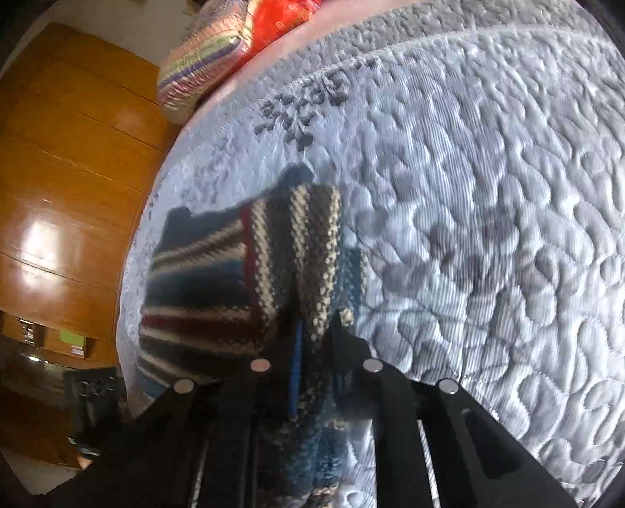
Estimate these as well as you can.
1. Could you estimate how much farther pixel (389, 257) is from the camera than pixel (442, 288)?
0.025 m
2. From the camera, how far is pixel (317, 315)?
0.104 m
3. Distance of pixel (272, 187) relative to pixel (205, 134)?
0.396 m
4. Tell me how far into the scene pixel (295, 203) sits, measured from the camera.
0.132 m
